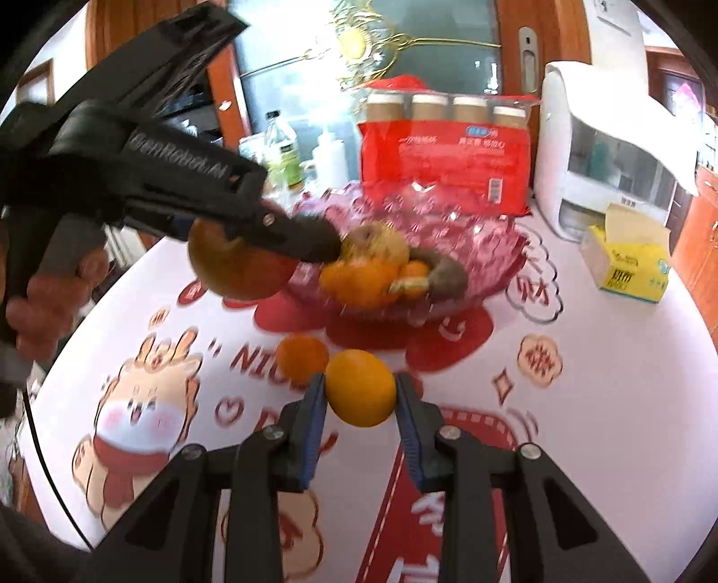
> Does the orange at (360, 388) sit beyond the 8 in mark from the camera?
no
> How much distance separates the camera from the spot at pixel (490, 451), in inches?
2.6 in
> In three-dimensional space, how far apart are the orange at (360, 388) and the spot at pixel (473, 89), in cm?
58.0 cm
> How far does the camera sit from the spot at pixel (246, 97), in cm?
49.9 cm
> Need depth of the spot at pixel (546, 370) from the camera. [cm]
20.3 cm
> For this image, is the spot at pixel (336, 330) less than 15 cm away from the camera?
no
